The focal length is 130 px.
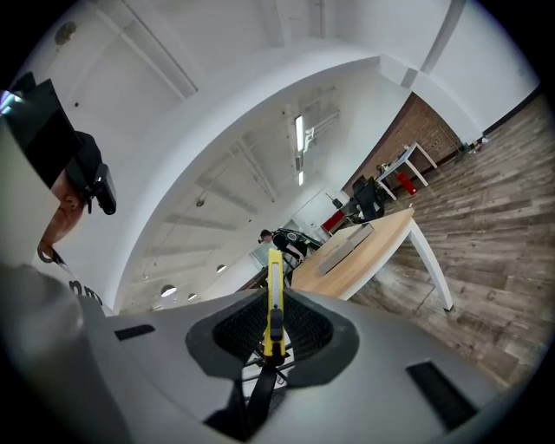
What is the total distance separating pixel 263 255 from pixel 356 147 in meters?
4.574

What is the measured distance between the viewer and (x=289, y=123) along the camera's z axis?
2.603 metres

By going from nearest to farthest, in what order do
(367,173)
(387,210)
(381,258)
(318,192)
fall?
(381,258), (387,210), (367,173), (318,192)

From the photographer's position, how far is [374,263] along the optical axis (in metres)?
0.442

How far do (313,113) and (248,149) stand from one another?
1784mm

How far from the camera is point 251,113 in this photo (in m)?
0.942

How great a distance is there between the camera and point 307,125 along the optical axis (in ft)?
8.857

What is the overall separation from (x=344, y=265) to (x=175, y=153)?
1685mm

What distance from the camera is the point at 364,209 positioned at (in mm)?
1751

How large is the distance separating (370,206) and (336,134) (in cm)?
269.5

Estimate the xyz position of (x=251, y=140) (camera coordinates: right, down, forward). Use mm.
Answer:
(-539, -1748, 2480)

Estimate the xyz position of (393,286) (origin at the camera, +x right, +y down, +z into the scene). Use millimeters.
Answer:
(1102, 595, 929)

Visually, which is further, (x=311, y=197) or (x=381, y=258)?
(x=311, y=197)

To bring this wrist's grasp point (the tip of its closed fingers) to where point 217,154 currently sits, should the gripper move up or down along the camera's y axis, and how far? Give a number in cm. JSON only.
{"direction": "up", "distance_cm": 68.7}

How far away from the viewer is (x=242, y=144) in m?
2.381

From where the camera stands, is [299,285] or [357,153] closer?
[299,285]

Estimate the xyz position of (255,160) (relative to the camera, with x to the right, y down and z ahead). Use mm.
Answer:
(-517, -1534, 3003)

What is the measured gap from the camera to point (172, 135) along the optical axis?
108.5 centimetres

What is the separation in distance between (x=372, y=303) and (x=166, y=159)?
2.489 metres

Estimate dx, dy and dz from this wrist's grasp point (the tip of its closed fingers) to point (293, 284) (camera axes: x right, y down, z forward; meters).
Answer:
(0.143, 0.439, 0.891)

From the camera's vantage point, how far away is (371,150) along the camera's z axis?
2.608m

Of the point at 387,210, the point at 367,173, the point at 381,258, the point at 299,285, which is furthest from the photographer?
the point at 367,173

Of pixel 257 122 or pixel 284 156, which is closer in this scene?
pixel 257 122

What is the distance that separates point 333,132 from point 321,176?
5.875ft

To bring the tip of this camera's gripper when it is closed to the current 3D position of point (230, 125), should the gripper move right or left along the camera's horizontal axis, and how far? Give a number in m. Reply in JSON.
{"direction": "left", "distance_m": 0.385}

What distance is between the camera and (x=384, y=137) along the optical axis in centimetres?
206.4

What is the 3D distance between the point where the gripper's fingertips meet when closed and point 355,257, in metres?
0.631
